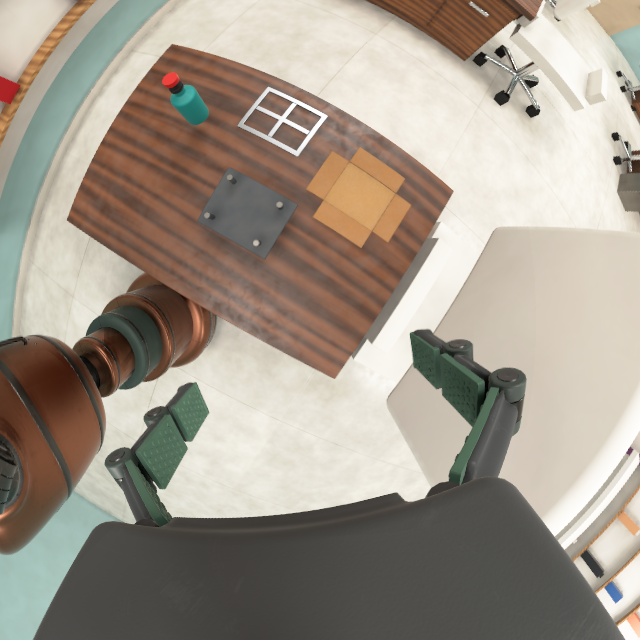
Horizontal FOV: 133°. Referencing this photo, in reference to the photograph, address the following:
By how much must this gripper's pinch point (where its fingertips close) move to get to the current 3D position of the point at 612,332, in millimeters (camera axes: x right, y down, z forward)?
(397, -19, 48)

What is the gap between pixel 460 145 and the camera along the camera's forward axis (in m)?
1.259

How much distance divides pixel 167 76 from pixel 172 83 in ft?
0.078

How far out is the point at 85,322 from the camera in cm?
132.2

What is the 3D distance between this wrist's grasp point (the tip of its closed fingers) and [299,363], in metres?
1.376

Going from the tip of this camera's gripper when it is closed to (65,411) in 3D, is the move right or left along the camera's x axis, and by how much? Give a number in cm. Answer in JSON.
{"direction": "left", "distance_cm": 50.3}

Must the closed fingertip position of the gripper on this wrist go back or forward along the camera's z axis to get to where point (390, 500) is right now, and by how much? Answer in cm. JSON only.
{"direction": "back", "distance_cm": 12.2}

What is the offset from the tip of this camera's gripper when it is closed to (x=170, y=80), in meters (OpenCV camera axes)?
(-0.254, -0.458, 0.135)

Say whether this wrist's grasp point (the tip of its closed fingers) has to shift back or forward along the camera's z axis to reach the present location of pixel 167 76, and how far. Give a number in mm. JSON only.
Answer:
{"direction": "forward", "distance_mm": 131}

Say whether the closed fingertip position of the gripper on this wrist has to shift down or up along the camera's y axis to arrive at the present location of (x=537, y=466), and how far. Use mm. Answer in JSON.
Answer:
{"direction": "down", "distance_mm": 154}

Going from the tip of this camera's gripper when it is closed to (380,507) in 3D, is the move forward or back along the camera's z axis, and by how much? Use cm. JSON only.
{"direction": "back", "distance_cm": 12.4}

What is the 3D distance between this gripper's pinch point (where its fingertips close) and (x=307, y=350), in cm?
54.9

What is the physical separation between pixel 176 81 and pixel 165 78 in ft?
0.081

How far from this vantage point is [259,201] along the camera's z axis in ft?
1.773

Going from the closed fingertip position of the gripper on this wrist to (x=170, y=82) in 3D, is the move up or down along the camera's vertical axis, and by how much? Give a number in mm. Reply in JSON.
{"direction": "up", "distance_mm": 453}

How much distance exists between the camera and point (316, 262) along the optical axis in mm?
655

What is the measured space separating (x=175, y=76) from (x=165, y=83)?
22 millimetres

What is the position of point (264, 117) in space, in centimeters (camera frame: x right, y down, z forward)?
(-13.7, -50.0, 54.2)

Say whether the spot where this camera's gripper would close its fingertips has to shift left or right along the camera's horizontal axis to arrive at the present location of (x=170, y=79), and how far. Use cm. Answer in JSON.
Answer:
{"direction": "left", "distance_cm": 25.4}

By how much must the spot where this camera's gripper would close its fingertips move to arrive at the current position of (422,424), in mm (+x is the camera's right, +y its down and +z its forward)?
(214, 173, 328)
